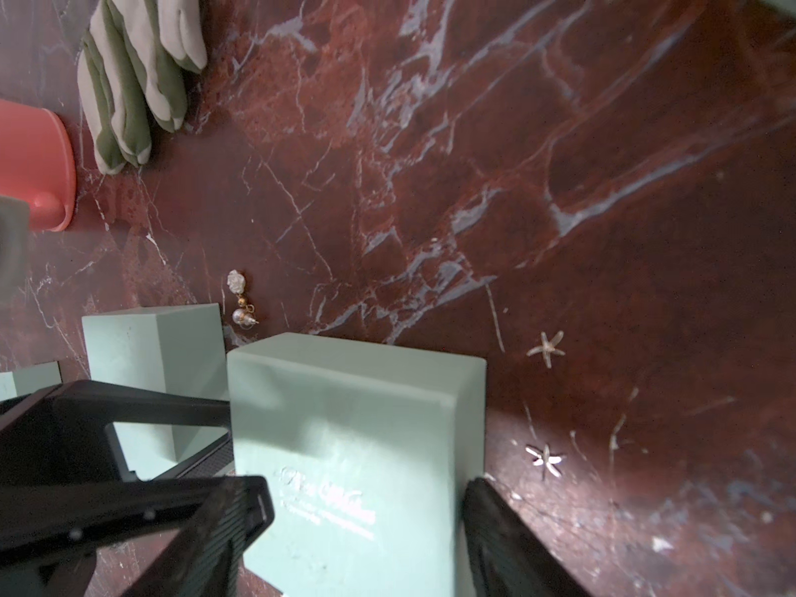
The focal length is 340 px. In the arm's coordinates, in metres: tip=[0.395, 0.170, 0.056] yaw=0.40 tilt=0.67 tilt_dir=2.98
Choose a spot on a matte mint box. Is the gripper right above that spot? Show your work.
Matte mint box: pixel (348, 413)
Going straight down, the gripper lands at: (368, 475)
Gap right in the picture ≈ -0.007 m
Gap up in the picture ≈ 0.017 m
Picture right, in the arm's axes = (cos(yaw), sin(yaw)) = (cos(0.40), sin(0.40)) = (0.921, 0.389)
Picture up, in the arm's axes = (-sin(yaw), cos(yaw)) = (-0.389, 0.921)
Move = gap right * picture right + gap up * picture up = -0.007 * (0.921, 0.389) + 0.017 * (-0.389, 0.921) = (-0.013, 0.013) m
Target = tip + move = (0.395, 0.170) + (-0.013, 0.013) = (0.382, 0.183) m
Length of the move = sqrt((-0.013)^2 + 0.013^2) = 0.018 m
Lined up (within 0.02 m)? 0.018 < 0.02, so yes
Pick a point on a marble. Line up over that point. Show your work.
Marble: pixel (606, 155)
Going straight down, the gripper lands at: (368, 475)
Gap right in the picture ≈ 0.053 m
Gap up in the picture ≈ 0.088 m
Picture right, in the arm's axes = (cos(yaw), sin(yaw)) = (cos(0.40), sin(0.40)) = (0.921, 0.389)
Picture up, in the arm's axes = (-sin(yaw), cos(yaw)) = (-0.389, 0.921)
Move = gap right * picture right + gap up * picture up = 0.053 * (0.921, 0.389) + 0.088 * (-0.389, 0.921) = (0.015, 0.102) m
Target = tip + move = (0.395, 0.170) + (0.015, 0.102) = (0.410, 0.272) m
Length of the move = sqrt(0.015^2 + 0.102^2) = 0.103 m
Lined up before the move (within 0.02 m)? 0.103 >= 0.02, so no
